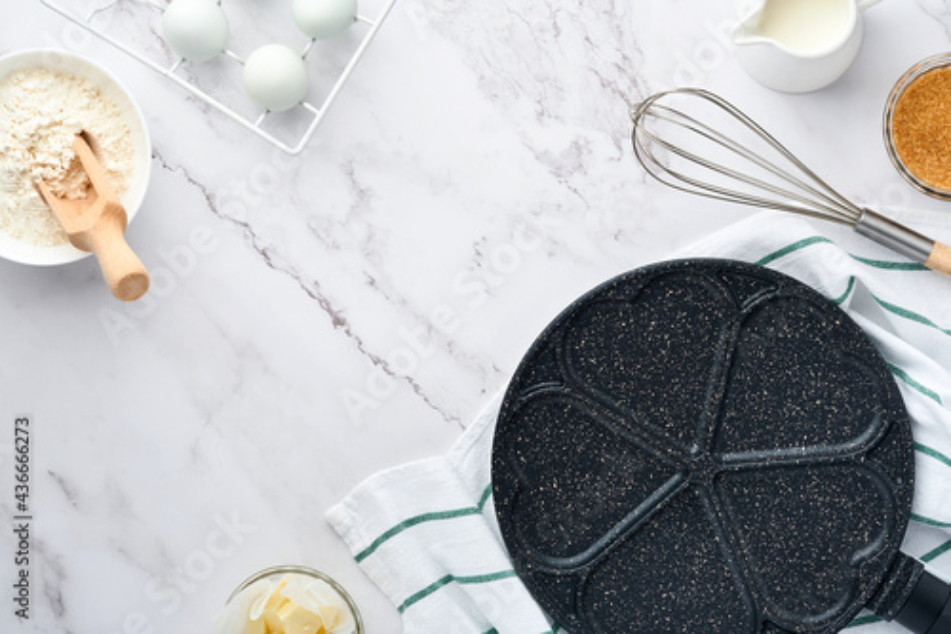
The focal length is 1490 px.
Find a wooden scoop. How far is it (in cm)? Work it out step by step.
Location: (99, 227)
Edges: (73, 141), (132, 299)
Span in pixels = √((132 − 73)² + (299 − 141)²) = 169 px
True span ≈ 10.2 cm
Distance = focal length × true span ÷ span in pixels = 1490 × 10.2 ÷ 169 = 89.9 cm
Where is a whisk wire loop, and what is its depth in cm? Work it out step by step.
Location: (780, 189)
Edges: (632, 117), (860, 216)
Span in pixels = √((860 − 632)² + (216 − 117)²) = 249 px
True span ≈ 16.4 cm
Distance = focal length × true span ÷ span in pixels = 1490 × 16.4 ÷ 249 = 98.1 cm
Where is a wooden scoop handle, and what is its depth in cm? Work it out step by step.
Location: (116, 261)
Edges: (97, 227), (137, 297)
Span in pixels = √((137 − 97)² + (297 − 227)²) = 81 px
True span ≈ 4.9 cm
Distance = focal length × true span ÷ span in pixels = 1490 × 4.9 ÷ 81 = 90.1 cm
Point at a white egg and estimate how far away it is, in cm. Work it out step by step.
Location: (276, 77)
Edges: (255, 50), (297, 103)
Span in pixels = √((297 − 255)² + (103 − 50)²) = 68 px
True span ≈ 4.2 cm
Distance = focal length × true span ÷ span in pixels = 1490 × 4.2 ÷ 68 = 92.0 cm
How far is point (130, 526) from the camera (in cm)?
99.6
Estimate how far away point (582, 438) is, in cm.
95.8
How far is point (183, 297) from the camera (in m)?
0.991
